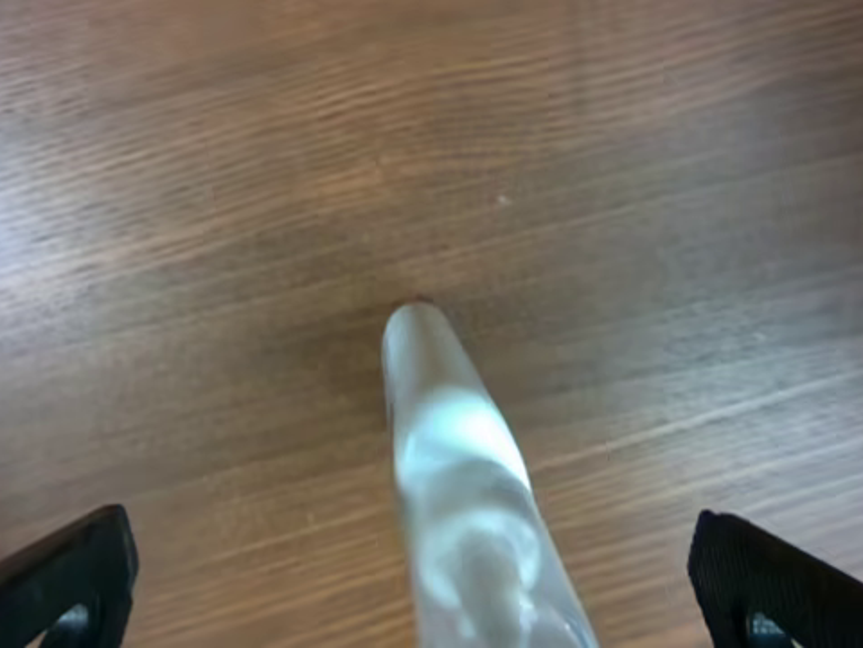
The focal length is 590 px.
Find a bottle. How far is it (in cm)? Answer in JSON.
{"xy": [495, 600], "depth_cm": 10.4}
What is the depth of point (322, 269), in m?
0.211
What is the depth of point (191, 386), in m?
0.219
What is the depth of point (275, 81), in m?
0.193
